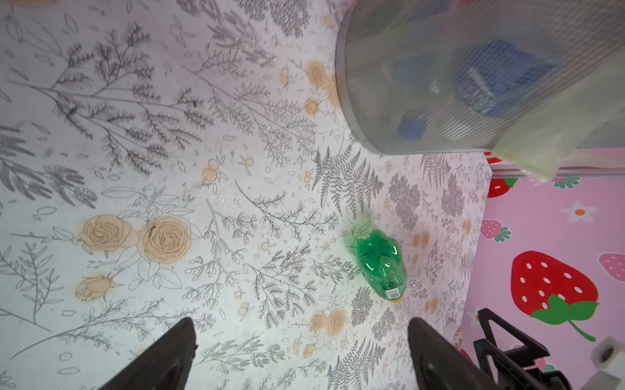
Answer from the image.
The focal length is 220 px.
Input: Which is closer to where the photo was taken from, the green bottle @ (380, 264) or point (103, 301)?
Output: Point (103, 301).
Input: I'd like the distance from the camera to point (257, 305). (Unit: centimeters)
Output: ~25.2 centimeters.
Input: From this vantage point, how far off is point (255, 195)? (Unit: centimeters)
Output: ~23.9 centimeters.
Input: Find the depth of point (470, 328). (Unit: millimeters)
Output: ~718 millimeters.
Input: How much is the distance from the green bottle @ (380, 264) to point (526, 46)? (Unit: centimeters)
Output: ~23.1 centimeters.
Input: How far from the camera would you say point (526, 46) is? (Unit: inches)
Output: ~6.1 inches.
